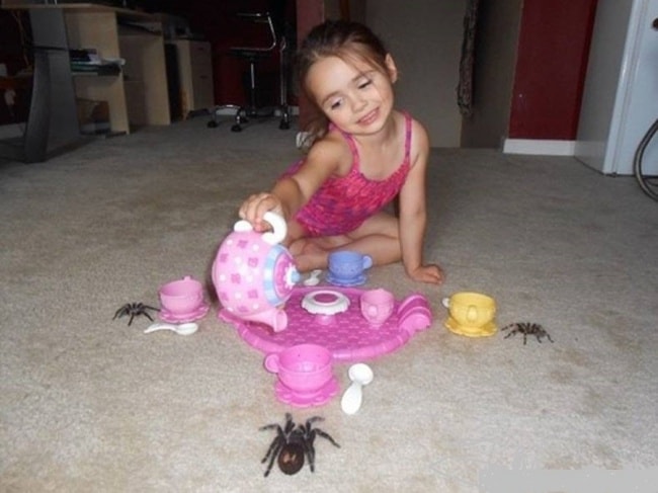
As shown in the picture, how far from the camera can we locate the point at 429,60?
14.8 ft

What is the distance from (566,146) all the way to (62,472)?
2.43 metres

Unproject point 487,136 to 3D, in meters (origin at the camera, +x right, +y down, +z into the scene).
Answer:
(0.90, -0.63, 3.16)

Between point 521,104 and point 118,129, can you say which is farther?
point 118,129

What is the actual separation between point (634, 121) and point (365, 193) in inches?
56.9

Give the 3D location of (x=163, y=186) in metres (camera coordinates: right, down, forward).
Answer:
(-0.55, -0.20, 1.83)

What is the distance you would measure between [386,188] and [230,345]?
452mm

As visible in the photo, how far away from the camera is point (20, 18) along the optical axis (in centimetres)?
297

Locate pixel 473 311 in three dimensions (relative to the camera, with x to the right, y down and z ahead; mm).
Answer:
(220, 99, 849)

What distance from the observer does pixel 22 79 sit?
8.11 feet

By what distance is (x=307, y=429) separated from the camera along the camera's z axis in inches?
24.5

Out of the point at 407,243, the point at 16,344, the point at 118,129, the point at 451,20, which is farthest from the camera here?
the point at 451,20

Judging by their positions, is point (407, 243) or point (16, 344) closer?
point (16, 344)

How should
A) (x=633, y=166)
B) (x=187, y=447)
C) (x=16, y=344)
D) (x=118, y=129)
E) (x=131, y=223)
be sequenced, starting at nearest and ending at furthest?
(x=187, y=447), (x=16, y=344), (x=131, y=223), (x=633, y=166), (x=118, y=129)

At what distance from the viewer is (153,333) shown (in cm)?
87

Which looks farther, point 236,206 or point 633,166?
point 633,166

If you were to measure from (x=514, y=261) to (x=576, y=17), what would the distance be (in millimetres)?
1655

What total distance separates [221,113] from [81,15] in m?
1.29

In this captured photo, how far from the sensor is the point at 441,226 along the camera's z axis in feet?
4.66

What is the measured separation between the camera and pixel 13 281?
1.06m

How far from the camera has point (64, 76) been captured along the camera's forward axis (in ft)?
8.54

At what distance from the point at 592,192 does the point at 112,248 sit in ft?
4.76

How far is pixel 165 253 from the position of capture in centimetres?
121
